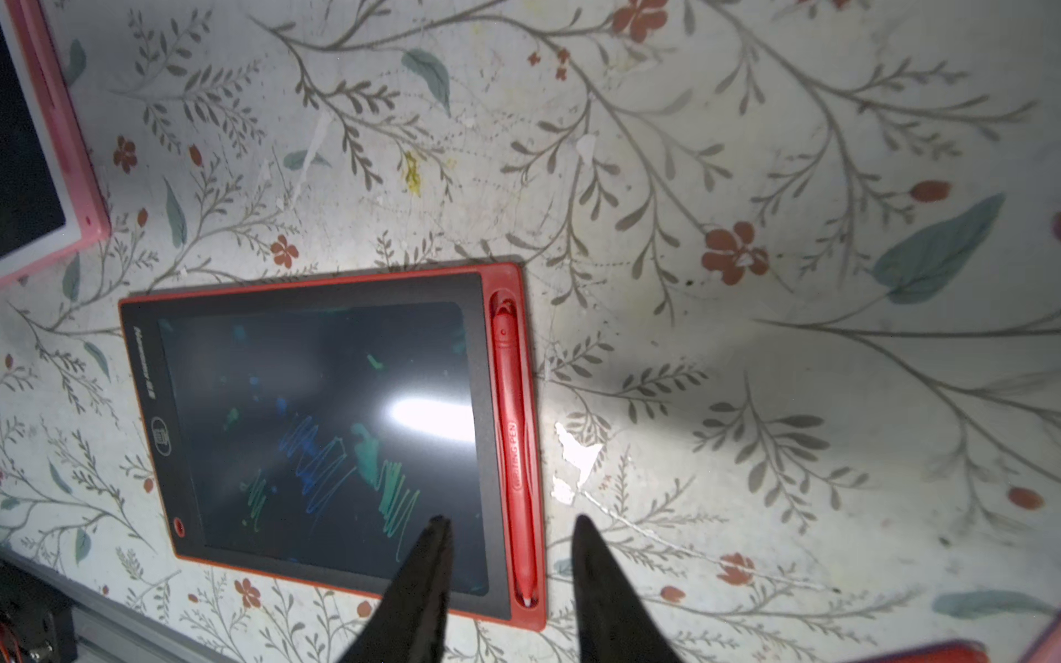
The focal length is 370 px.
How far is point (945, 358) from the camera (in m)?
0.106
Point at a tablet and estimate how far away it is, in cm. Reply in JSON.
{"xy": [337, 401], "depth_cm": 16.6}
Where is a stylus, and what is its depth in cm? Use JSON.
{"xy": [506, 332], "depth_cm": 13.8}
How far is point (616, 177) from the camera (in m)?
0.123
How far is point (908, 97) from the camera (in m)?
0.100
